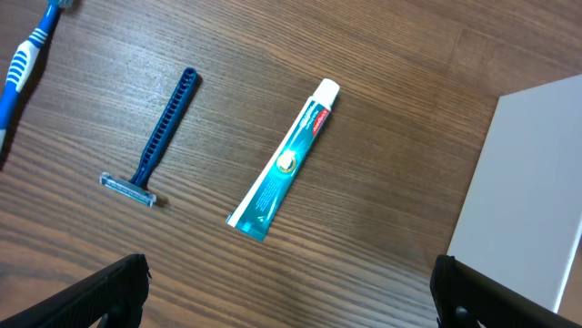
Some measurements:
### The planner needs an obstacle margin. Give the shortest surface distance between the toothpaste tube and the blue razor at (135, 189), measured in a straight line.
0.06 m

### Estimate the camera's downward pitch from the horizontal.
83°

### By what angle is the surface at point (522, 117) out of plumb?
2°

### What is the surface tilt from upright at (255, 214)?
76°

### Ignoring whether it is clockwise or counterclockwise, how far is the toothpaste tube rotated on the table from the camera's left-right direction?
58°

